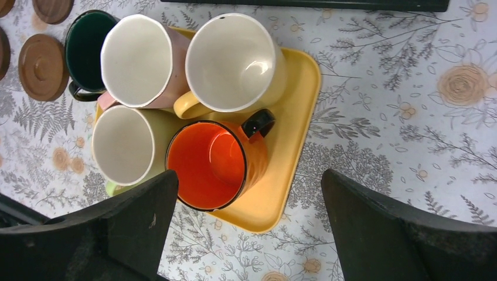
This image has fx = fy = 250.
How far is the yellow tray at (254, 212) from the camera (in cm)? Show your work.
Actual size ~ 21.8 cm
Edge pixels: (239, 227), (313, 59)
Size in the image = sqrt((313 - 239)**2 + (227 - 59)**2) = 184 px
Depth = focal length * actual size / size in the image = 250 * 21.8 / 184 = 29.6 cm
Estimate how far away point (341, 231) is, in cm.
11.7
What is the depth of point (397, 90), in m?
0.261
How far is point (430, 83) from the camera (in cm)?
25.1
